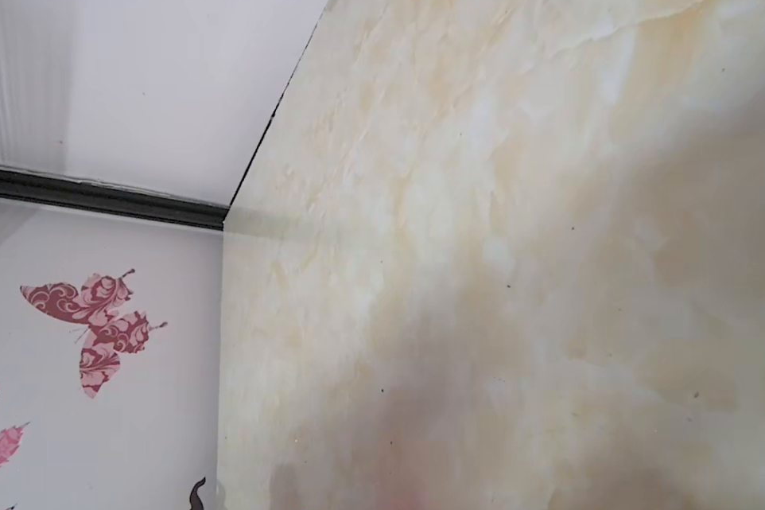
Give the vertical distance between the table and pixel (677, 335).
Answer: 0.0 inches
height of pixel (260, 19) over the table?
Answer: 1.5 inches
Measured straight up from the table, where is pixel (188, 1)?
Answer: 4.2 inches
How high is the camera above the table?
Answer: 6.1 inches
